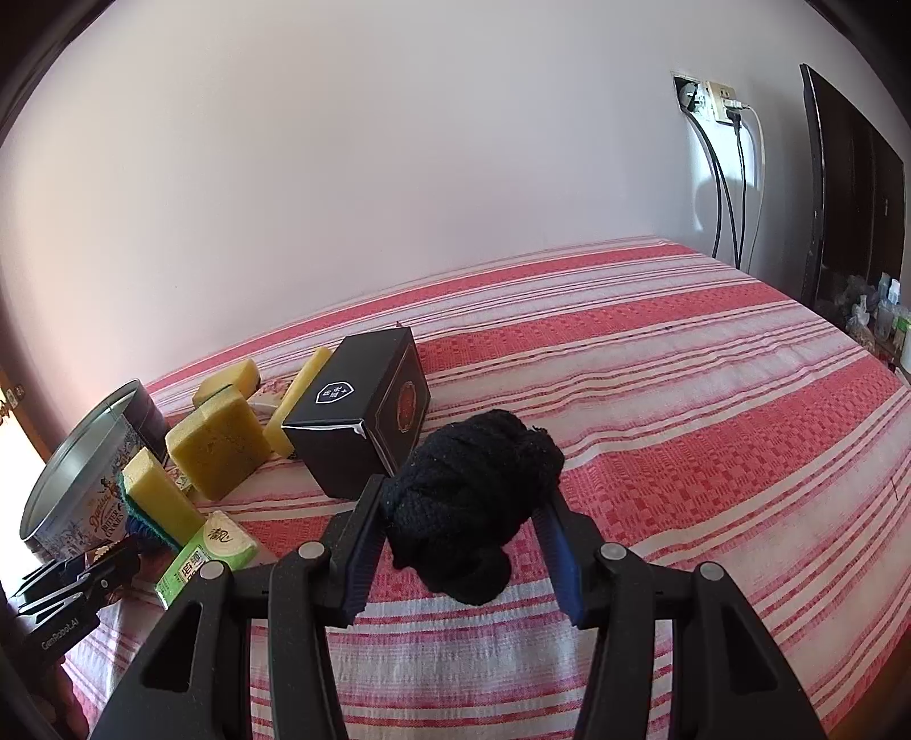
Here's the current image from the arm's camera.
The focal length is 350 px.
Q1. Determine whether the black knitted ball at pixel (463,494) is wider than 20 millimetres.
A1. Yes.

Q2. distance from the yellow sponge at pixel (216,445) to the black knitted ball at pixel (463,494)?
A2. Best guess: 202 millimetres.

Q3. Next: the yellow sponge at pixel (216,445) or the black knitted ball at pixel (463,494), which is closer to the camera?
A3. The black knitted ball, by the look of it.

